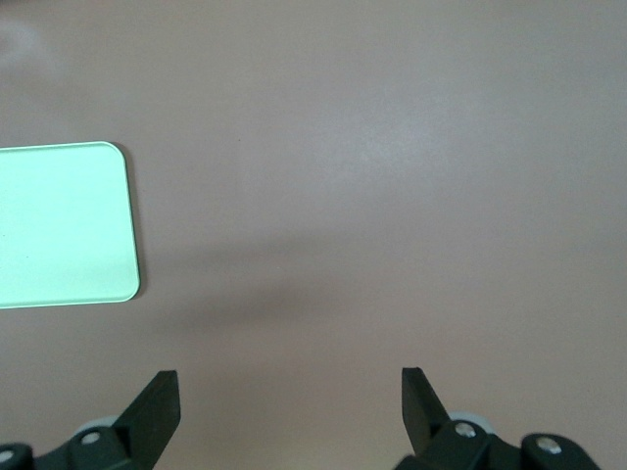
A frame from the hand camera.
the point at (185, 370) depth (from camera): 65.7 centimeters.
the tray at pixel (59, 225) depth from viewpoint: 62.6 centimeters.
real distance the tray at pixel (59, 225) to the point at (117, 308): 16.8 centimeters.
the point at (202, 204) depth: 61.9 centimeters.
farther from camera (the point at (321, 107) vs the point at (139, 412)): The point at (321, 107).
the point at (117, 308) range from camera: 64.6 centimeters.
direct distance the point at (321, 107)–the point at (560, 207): 41.5 centimeters.
